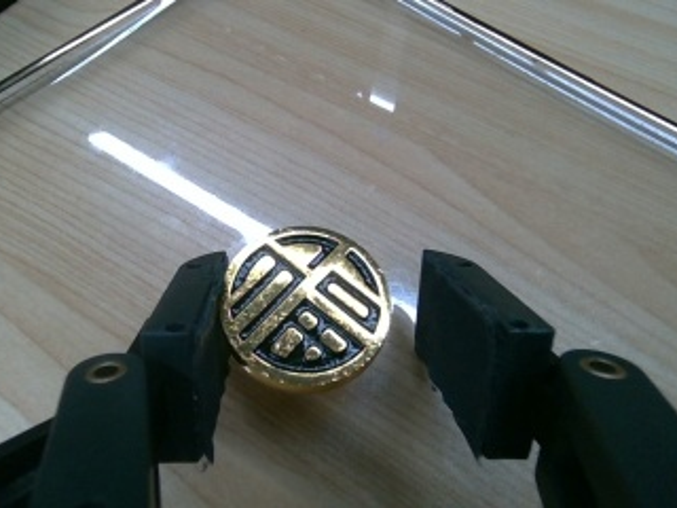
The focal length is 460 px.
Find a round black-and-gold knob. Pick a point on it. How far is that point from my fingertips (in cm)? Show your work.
Where the fingertips would meet: at (321, 280), depth ≈ 11.2 cm
Round black-and-gold knob: at (305, 312), depth ≈ 9.0 cm
Forward = object depth - fingertip depth = 9.0 - 11.2 = -2.2 cm
Right of the fingertips ≈ -0.5 cm
Down from the fingertips ≈ 0.5 cm
Straight-line distance = √(forward² + right² + down²) = √((-2.2)² + (-0.5)² + 0.5²) = 2.3 cm
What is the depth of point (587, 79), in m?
0.155
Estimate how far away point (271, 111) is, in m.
0.149
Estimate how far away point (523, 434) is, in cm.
6.7
